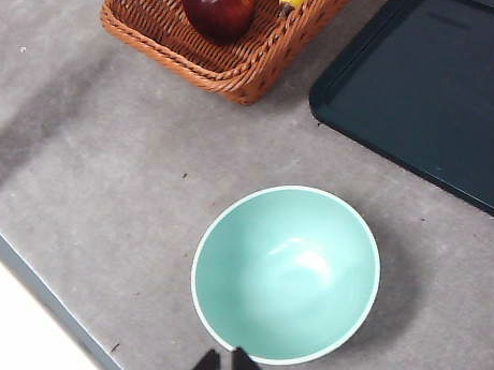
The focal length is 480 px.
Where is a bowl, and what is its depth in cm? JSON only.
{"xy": [285, 274], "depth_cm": 36.0}
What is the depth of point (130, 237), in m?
0.420
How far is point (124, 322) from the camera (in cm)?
38.9
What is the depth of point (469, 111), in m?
0.364
